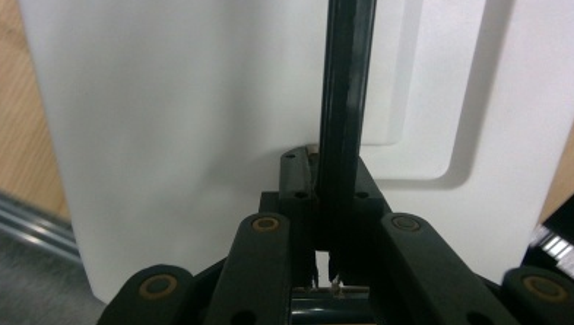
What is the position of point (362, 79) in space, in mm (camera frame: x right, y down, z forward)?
(17, -18, 70)

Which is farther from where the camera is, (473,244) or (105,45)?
(473,244)

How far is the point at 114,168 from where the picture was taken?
0.544 ft

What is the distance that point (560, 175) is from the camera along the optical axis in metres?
0.184

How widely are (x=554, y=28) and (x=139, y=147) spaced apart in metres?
0.214

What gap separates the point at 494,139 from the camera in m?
0.171

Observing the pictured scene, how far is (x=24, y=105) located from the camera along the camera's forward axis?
0.502 ft

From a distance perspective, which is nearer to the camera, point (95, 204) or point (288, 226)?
point (288, 226)

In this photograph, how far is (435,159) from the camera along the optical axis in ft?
0.575

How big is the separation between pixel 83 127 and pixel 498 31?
0.682 ft

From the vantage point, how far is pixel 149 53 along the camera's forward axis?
140mm

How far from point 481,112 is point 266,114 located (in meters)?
0.113

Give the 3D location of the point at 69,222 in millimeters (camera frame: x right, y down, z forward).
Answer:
(-123, 34, 178)

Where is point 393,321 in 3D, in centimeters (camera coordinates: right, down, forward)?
(2.3, 3.4, 6.8)

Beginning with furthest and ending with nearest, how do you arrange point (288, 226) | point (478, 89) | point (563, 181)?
point (563, 181) > point (478, 89) > point (288, 226)

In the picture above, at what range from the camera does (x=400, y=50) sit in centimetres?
15.3

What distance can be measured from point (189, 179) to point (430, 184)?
0.135 meters

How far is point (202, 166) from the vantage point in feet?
0.553

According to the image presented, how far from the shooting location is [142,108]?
0.504 ft

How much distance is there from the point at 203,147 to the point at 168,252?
69 mm

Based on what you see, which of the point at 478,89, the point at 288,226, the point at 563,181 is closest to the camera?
the point at 288,226

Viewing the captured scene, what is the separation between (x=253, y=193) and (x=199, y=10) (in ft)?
0.305

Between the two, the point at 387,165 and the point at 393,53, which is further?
the point at 387,165
